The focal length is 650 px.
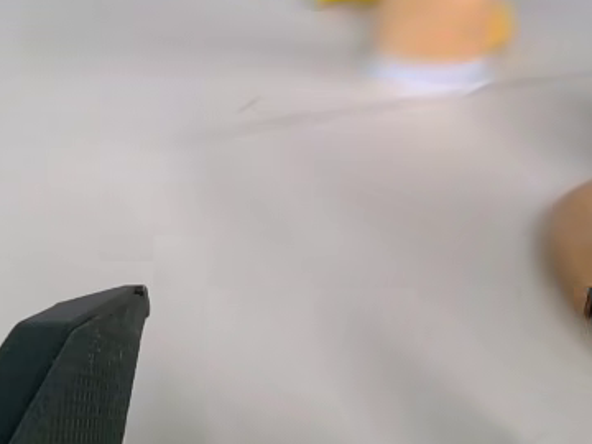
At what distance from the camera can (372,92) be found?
0.355m

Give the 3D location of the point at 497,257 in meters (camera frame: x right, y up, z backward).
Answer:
(0.074, -0.013, -0.237)

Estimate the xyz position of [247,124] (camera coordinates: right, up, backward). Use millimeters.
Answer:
(-23, 47, -319)

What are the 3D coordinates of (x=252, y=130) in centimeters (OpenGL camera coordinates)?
(-2.0, 4.3, -31.2)

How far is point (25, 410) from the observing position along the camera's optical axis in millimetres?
63

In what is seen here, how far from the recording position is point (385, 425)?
16.6cm

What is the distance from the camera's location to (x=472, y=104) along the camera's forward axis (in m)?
0.351

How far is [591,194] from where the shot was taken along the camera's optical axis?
0.804 ft

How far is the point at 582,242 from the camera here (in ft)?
0.740

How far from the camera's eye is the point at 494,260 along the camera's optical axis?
23.5 centimetres

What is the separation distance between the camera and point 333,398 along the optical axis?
0.567ft

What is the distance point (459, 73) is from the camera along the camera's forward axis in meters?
0.351

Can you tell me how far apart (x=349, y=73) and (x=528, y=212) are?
0.505 ft
